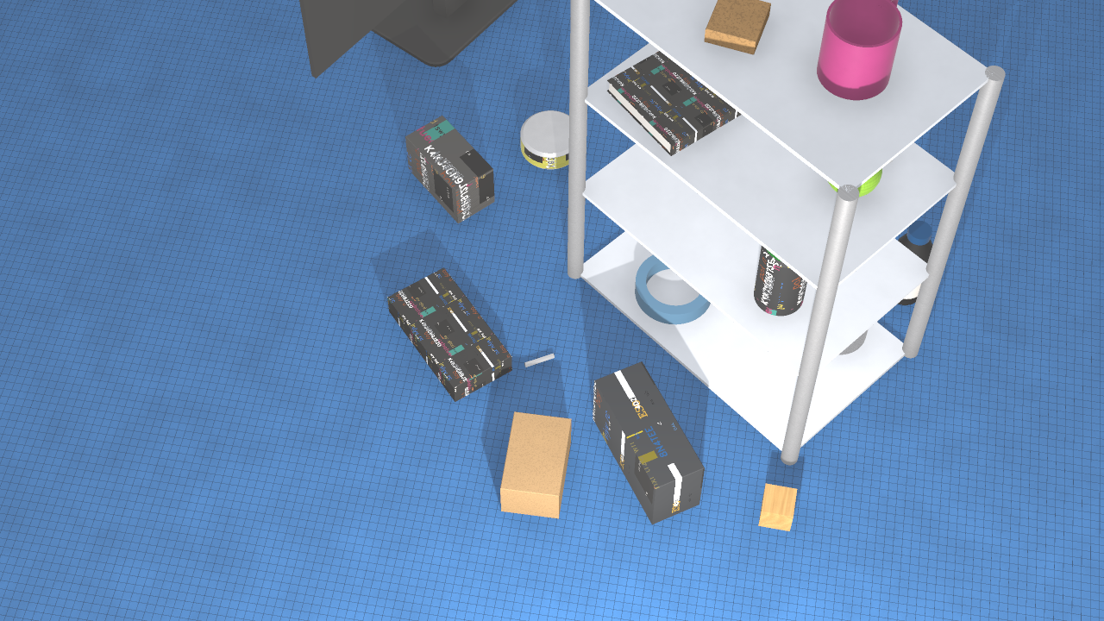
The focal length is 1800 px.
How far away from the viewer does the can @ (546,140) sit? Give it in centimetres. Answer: 252cm
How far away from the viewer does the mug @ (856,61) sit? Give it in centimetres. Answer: 184cm
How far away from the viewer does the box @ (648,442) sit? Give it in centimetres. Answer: 218cm
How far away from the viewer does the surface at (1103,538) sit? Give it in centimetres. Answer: 222cm
